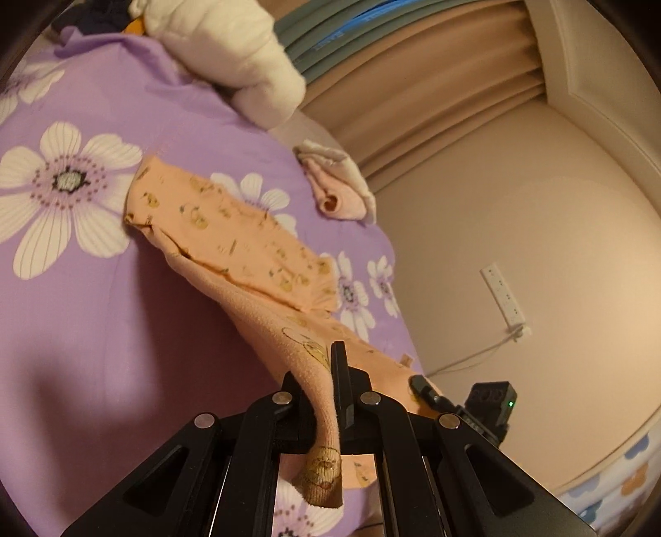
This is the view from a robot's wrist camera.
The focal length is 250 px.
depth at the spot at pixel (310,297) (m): 0.45
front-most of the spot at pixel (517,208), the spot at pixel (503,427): spot at pixel (503,427)
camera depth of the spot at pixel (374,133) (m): 1.32
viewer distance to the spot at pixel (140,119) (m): 0.27
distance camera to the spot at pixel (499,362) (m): 0.96
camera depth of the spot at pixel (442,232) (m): 1.35
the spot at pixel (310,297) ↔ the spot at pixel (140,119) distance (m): 0.45
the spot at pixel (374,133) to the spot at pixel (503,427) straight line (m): 1.54
